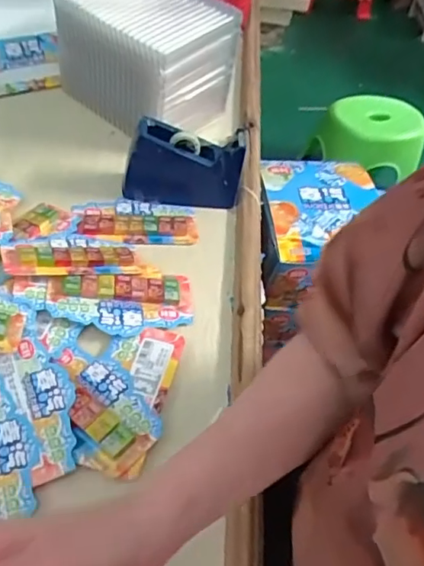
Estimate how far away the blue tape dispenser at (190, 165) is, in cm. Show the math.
Endpoints: (128, 157), (241, 171)
Actual size ≈ 13.6 cm
Apparent size = √((241 − 128)² + (171 − 157)²) = 114 px
Focal length ≈ 530 px
Depth = focal length × actual size / apparent size = 530 × 13.6 / 114 = 63.2 cm
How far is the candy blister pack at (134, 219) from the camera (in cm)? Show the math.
Endpoints: (71, 212), (198, 230)
Actual size ≈ 15.1 cm
Apparent size = √((198 − 71)² + (230 − 212)²) = 128 px
Depth = focal length × actual size / apparent size = 530 × 15.1 / 128 = 62.5 cm
